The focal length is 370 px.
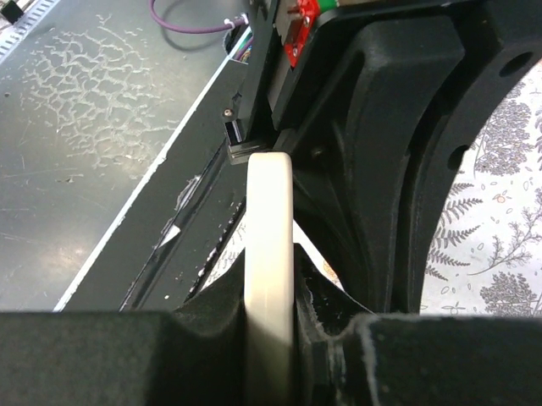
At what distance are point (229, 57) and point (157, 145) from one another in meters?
0.160

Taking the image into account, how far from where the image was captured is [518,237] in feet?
1.187

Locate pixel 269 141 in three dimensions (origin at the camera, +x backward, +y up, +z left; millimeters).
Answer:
(-148, 25, 1)

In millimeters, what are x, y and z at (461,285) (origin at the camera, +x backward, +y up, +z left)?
(-352, -81, -185)

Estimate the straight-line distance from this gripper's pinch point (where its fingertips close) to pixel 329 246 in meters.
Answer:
0.025

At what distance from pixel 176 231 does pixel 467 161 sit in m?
0.334

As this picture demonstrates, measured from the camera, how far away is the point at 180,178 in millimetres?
439

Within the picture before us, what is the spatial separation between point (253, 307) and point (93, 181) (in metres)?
0.431

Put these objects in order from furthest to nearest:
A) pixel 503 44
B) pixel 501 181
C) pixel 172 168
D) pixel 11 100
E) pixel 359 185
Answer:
pixel 11 100, pixel 172 168, pixel 501 181, pixel 359 185, pixel 503 44

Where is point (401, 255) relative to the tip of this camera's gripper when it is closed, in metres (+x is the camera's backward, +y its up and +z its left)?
(0.019, 0.001, -0.046)

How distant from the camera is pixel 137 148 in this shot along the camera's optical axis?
0.466 metres

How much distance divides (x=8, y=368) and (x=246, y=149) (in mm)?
125

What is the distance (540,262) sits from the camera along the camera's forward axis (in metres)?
0.350

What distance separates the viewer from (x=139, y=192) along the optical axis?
43.9 centimetres

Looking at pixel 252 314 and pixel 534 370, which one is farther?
pixel 252 314

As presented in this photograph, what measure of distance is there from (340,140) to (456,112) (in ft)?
0.108

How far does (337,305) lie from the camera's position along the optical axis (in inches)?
3.28

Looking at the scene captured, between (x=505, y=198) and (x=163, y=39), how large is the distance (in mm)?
494

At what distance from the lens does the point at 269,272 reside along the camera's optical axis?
8.7 cm

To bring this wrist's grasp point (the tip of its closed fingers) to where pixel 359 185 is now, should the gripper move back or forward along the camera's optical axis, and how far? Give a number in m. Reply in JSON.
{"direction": "back", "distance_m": 0.043}

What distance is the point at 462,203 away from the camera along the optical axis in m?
0.383

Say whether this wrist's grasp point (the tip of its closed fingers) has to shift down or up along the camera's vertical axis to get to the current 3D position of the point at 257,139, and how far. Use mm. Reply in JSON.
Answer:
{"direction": "up", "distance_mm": 46}

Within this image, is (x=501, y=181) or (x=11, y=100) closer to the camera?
(x=501, y=181)

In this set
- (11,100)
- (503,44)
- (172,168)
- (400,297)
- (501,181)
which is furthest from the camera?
(11,100)

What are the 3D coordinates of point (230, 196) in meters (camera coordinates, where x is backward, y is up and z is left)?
(-0.422, 0.007, 0.046)

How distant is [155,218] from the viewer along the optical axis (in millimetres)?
423

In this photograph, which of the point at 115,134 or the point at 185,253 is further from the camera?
the point at 115,134
